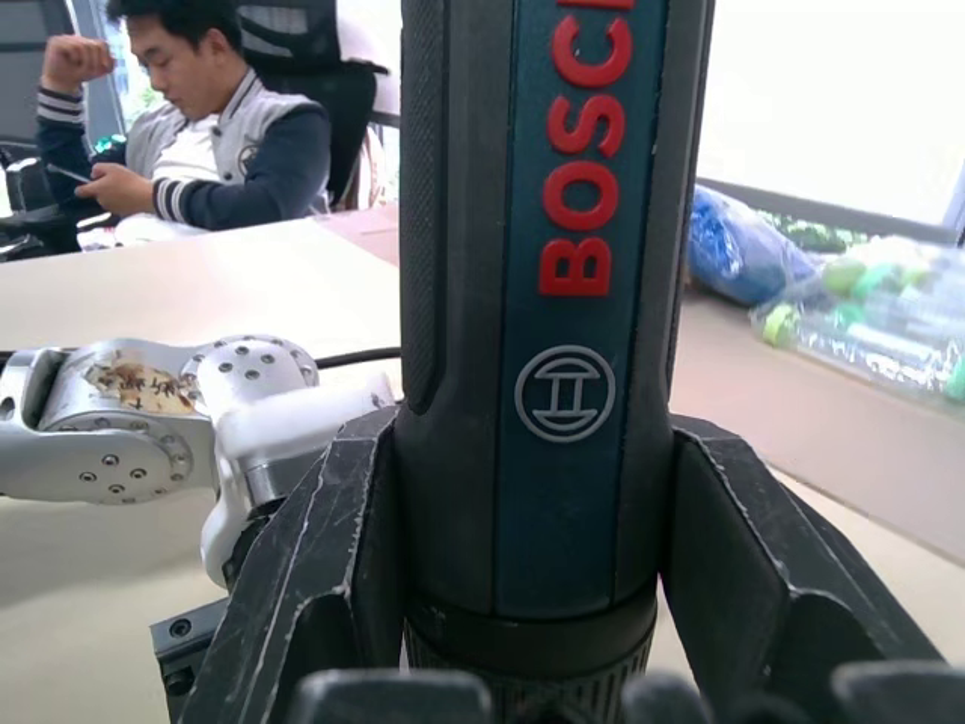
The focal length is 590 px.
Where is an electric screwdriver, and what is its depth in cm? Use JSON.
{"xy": [551, 112], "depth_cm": 6.1}
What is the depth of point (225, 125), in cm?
124.8
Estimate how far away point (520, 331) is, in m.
0.066
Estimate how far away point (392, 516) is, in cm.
7.4
